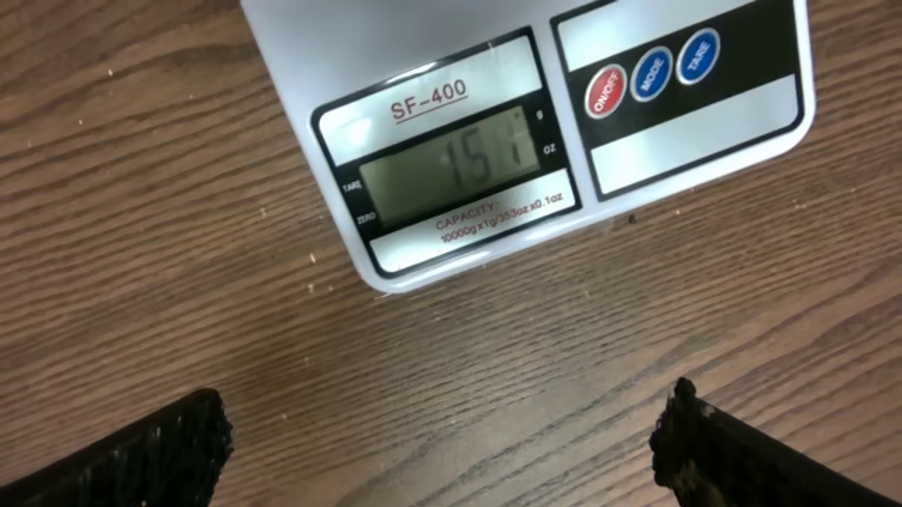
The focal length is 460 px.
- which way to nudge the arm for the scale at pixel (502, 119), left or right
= right
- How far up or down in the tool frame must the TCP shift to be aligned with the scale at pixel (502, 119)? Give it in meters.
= up by 0.049
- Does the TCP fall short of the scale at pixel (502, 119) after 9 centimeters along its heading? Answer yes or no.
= No
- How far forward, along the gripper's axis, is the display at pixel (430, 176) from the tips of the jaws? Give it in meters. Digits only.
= 0.064
